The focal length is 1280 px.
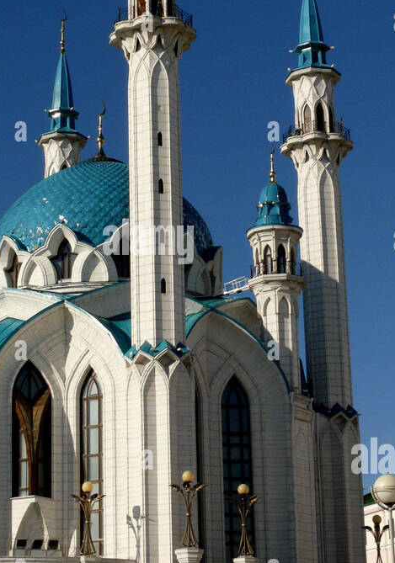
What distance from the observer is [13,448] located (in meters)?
41.3

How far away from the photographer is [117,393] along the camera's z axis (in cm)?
4093

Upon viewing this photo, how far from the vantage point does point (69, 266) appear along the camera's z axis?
47.9 metres

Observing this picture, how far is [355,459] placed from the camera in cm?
4660

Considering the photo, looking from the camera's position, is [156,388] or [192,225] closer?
[156,388]

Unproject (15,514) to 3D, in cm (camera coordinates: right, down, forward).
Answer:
(-577, 740, 4044)

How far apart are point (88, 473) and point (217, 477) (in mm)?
4272

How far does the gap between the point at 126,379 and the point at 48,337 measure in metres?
3.79

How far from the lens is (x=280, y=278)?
46366 millimetres

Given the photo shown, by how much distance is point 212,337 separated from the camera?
143 feet

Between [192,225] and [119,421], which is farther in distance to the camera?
[192,225]

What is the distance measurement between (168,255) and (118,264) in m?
8.26

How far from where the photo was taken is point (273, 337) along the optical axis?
151ft

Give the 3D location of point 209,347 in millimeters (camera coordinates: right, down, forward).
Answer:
(398, 2261, 43548)

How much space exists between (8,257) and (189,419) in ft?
44.4

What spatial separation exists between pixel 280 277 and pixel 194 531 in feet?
37.0

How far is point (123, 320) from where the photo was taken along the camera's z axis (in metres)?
45.0

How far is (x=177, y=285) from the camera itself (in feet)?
132

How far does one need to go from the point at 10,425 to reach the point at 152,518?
20.4 ft

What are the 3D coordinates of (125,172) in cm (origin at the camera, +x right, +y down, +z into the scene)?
(-286, -437, 5105)
